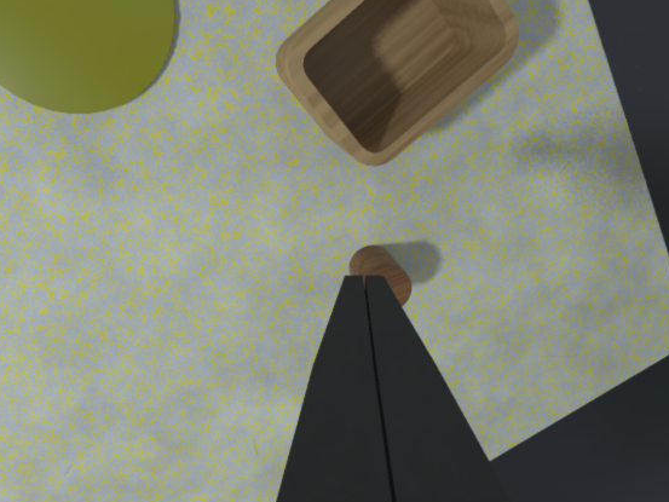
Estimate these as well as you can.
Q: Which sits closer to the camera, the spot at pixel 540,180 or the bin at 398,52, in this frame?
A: The bin at 398,52, I think.
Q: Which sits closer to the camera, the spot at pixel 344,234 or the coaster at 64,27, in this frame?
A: The coaster at 64,27, I think.
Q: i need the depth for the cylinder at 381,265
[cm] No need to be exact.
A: About 31 centimetres from the camera.
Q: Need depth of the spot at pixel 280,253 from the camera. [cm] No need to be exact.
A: The spot at pixel 280,253 sits about 33 centimetres away.
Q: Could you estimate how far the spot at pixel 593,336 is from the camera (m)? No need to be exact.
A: It's 0.40 metres away.
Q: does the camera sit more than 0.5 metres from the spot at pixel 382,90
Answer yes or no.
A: no
